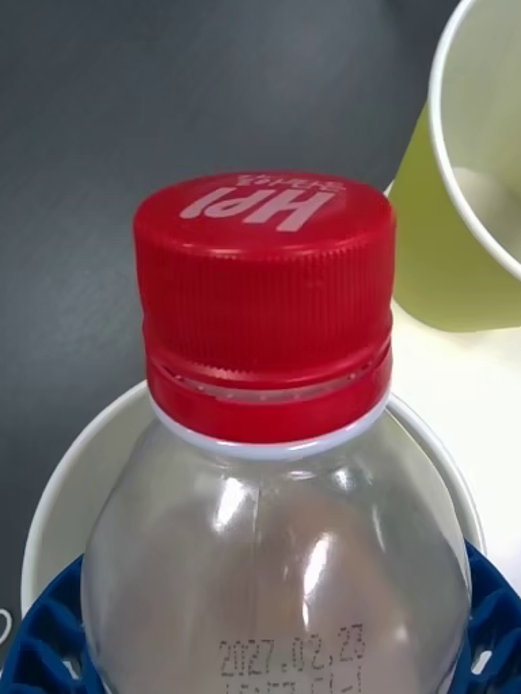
- the gray bin at (61, 500) camera depth: 0.244 metres.
- depth to the spot at (31, 465): 0.472 metres.
- the spot at (101, 48) distance from lens: 0.549 metres.
- measured depth of the spot at (83, 29): 0.552 metres.
- the spot at (82, 332) depth from viewpoint: 0.495 metres.
- estimated depth of the spot at (120, 37): 0.551 metres.
- the spot at (331, 60) observed depth: 0.545 metres.
- distance from camera to the spot at (10, 95): 0.539 metres.
